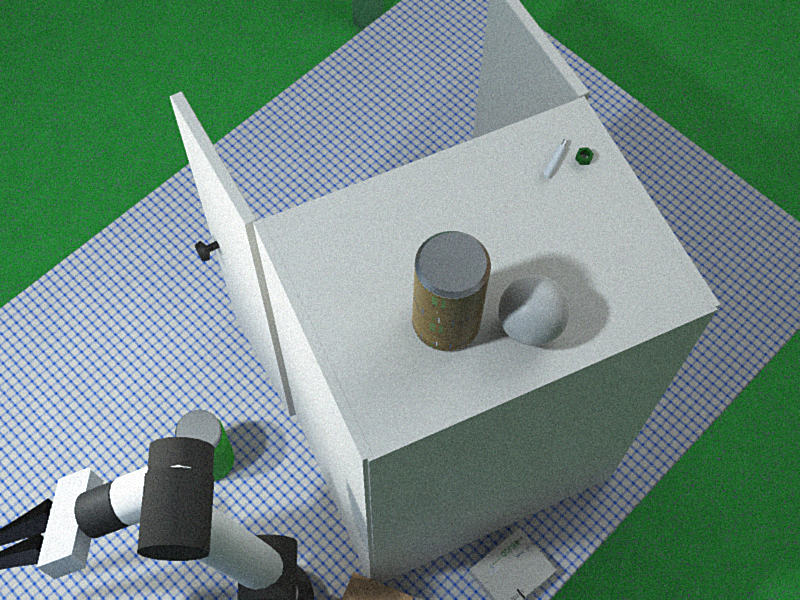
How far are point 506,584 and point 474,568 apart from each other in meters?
0.05

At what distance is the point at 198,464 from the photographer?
1133mm

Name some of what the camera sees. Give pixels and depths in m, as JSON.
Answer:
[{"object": "can", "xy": [449, 290], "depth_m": 0.913}, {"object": "box", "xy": [513, 569], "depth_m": 1.460}]

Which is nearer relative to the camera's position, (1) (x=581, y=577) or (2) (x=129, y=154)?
(1) (x=581, y=577)

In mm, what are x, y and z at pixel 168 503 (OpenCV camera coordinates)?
(-223, 196, 1036)

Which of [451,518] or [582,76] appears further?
[582,76]

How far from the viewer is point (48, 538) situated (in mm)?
1169

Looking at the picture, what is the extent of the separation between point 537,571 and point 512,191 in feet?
1.98

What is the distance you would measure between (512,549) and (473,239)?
0.67 meters

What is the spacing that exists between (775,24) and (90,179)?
5.962ft

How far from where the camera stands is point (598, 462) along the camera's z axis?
1417mm

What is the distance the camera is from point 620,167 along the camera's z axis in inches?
43.87

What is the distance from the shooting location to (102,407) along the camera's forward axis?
5.204 ft

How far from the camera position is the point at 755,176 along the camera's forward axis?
2.63m

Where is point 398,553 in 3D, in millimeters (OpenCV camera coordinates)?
(-2, 321, 1360)

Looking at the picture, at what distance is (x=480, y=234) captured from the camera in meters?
1.08

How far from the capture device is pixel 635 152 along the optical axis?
70.66 inches

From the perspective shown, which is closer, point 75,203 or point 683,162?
point 683,162
